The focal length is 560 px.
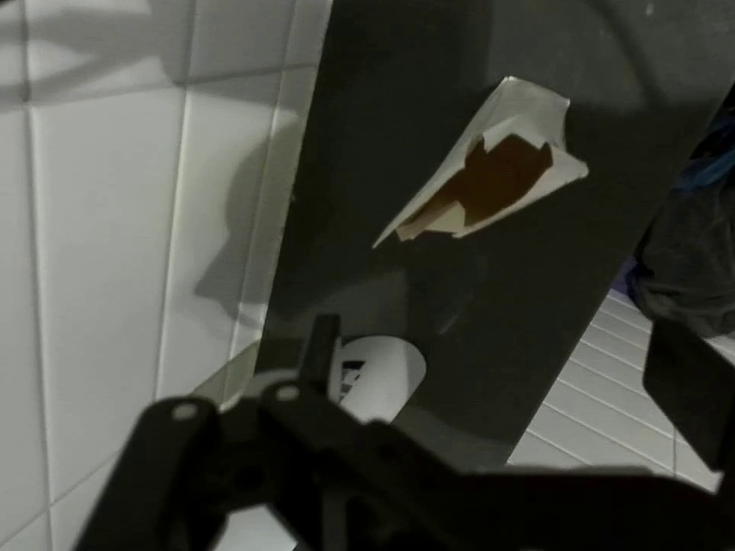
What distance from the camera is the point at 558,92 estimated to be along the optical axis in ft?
0.904

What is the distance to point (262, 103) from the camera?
0.302 metres

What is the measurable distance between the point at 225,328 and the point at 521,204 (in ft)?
0.798

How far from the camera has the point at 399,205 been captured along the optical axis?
0.344 meters

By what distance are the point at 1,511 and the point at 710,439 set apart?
307 mm

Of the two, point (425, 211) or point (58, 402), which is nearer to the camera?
point (425, 211)

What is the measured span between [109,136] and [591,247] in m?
0.234

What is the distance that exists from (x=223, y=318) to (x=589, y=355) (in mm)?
813

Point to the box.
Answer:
[513,172]

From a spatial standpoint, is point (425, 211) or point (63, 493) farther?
point (63, 493)

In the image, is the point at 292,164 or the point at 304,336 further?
the point at 304,336

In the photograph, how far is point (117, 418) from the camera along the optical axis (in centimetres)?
32.6

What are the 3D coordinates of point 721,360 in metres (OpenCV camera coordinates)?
(0.083, 0.020, 0.128)

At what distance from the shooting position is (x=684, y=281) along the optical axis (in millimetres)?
1108

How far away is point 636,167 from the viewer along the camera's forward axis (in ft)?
0.884

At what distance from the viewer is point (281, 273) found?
0.407 m

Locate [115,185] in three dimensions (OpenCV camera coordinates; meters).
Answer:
(-0.106, -0.038, 0.242)

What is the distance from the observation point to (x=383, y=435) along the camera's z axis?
0.306ft
